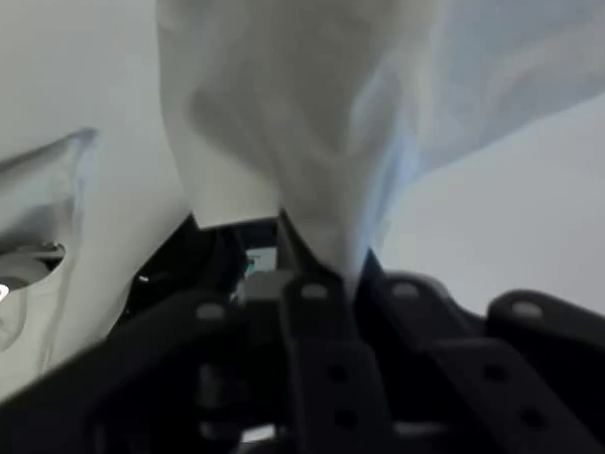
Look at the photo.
nearer item, the spot at x=502, y=41 vs the spot at x=364, y=226 ... The spot at x=364, y=226
depth reading for the spot at x=95, y=255 ... 31.9 cm
depth reading for the spot at x=586, y=342 ... 12.1 cm
the spot at x=89, y=70 z distance from camera ... 23.7 cm
